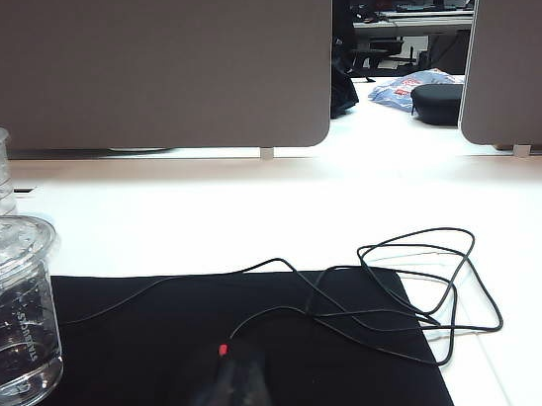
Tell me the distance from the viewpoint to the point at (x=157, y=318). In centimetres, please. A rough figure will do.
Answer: 37
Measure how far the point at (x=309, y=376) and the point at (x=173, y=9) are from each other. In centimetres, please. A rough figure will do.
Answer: 54
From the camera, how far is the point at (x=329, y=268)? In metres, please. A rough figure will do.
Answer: 0.43
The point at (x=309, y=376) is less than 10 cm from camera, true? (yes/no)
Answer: no
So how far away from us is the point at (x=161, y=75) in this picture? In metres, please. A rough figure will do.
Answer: 0.68
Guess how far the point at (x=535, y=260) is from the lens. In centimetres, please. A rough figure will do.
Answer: 44
